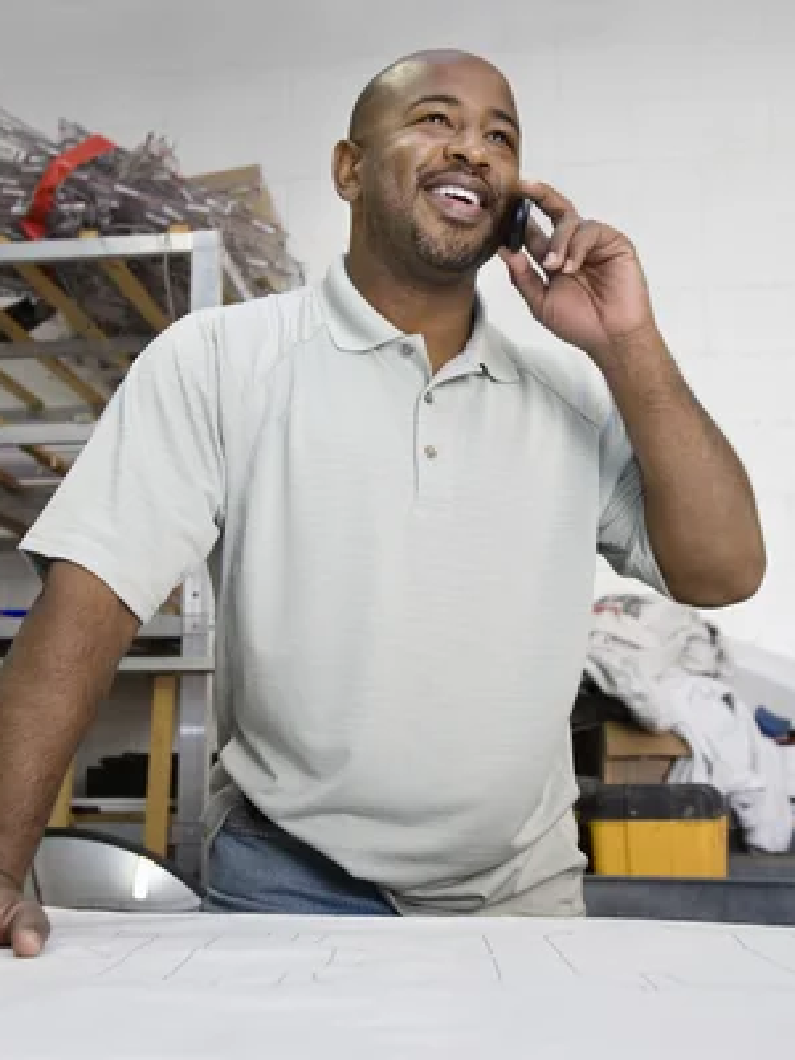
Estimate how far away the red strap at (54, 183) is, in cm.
273.4
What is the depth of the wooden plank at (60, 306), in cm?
299.2
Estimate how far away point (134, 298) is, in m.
2.93
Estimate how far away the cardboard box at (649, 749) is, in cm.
286.9
